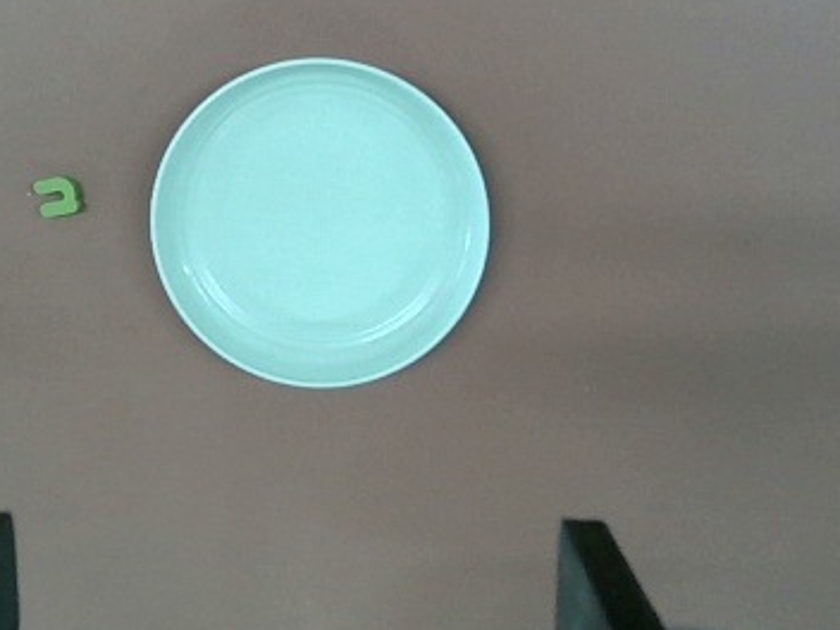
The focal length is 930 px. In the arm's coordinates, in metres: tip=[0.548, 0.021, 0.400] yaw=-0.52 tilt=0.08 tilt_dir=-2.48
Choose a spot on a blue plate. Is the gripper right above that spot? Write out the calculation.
Blue plate: pixel (320, 201)
Going straight down, the gripper lands at: (352, 177)
Gap right in the picture: about -0.019 m
Gap up in the picture: about -0.015 m
Picture right, in the arm's axes = (cos(yaw), sin(yaw)) = (cos(-0.52), sin(-0.52)) = (0.868, -0.497)
Picture up, in the arm's axes = (-sin(yaw), cos(yaw)) = (0.497, 0.868)
Move = gap right * picture right + gap up * picture up = -0.019 * (0.868, -0.497) + (-0.015) * (0.497, 0.868) = (-0.024, -0.004) m
New position = tip + move = (0.548, 0.021) + (-0.024, -0.004) = (0.524, 0.017) m
Length of the move = sqrt((-0.024)^2 + (-0.004)^2) = 0.024 m
Lined up (within 0.02 m)? 0.024 >= 0.02, so no
